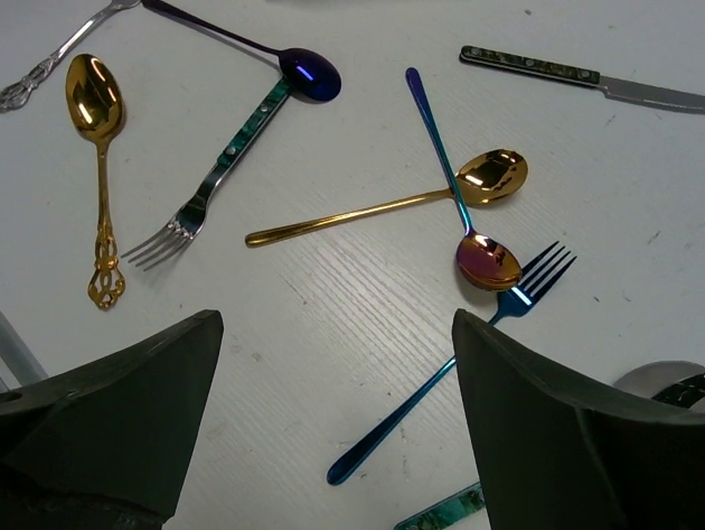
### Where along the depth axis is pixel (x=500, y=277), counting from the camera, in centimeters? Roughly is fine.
The estimated depth of pixel (x=500, y=277) from the camera is 28 centimeters.

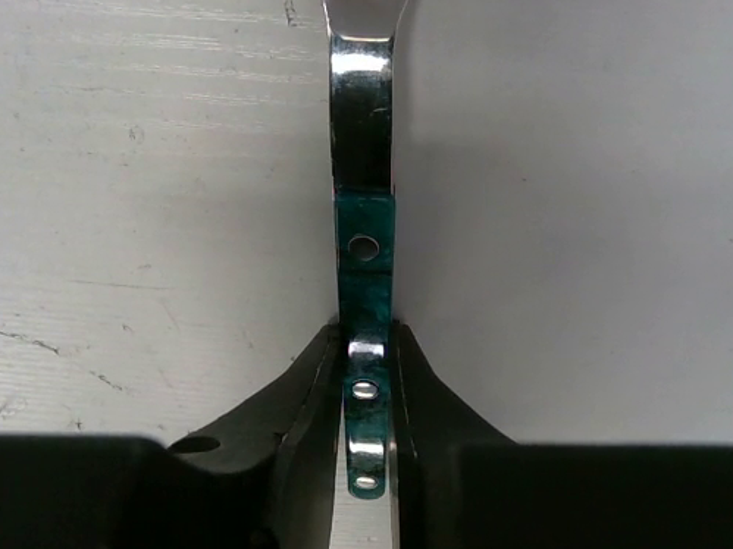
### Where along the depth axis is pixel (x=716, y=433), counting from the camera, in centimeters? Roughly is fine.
The estimated depth of pixel (x=716, y=433) from the camera is 17 centimeters.

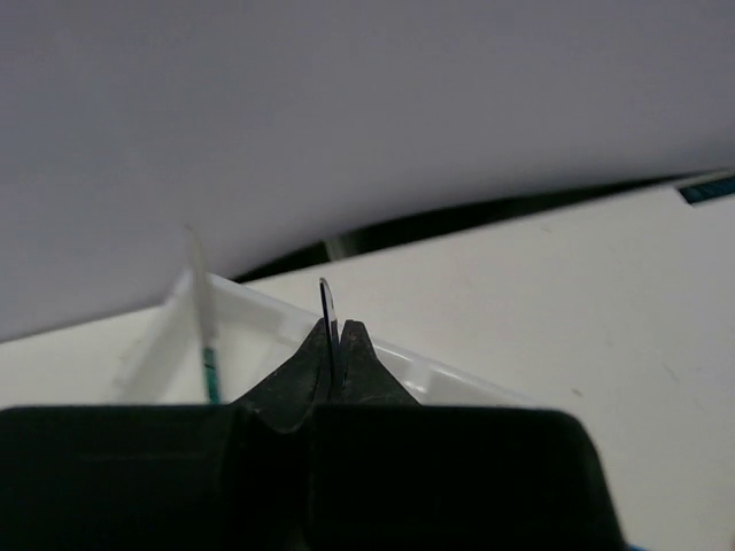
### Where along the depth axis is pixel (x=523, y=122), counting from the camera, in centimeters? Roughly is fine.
The estimated depth of pixel (x=523, y=122) from the camera is 45 centimeters.

